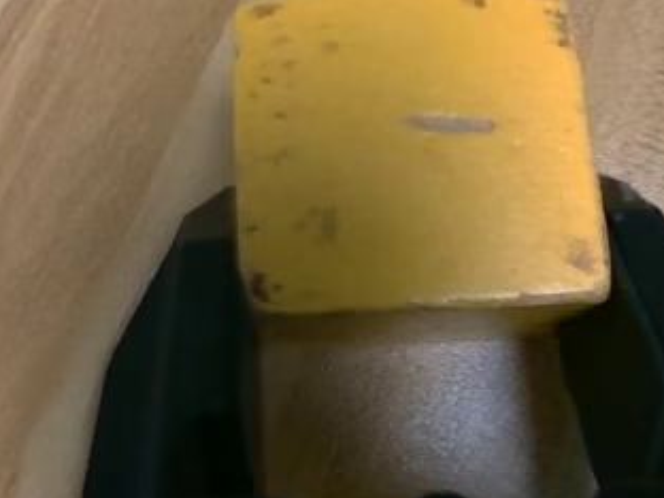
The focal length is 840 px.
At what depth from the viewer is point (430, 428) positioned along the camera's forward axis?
130 millimetres

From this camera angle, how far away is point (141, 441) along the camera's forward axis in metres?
0.081

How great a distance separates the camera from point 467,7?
0.104 metres

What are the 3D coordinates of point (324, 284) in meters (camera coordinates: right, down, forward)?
(-0.001, 0.004, 0.097)

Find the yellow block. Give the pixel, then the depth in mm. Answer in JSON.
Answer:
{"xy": [418, 147], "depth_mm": 100}

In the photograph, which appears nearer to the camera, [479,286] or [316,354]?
[479,286]

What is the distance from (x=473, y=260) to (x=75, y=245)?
0.069 meters

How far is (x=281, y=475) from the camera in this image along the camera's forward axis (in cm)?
13.0

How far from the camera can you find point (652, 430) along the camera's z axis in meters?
0.089

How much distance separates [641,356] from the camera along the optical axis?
9.1 centimetres

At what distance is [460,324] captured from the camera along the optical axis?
0.110 meters

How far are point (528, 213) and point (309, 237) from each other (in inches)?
0.99

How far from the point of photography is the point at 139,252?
0.438ft

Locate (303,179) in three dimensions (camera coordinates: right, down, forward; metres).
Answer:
(-0.003, -0.008, 0.100)

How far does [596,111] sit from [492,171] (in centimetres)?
4.6

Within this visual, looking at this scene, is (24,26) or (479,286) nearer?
(479,286)

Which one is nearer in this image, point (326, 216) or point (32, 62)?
point (326, 216)

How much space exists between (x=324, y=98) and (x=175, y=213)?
4.3cm
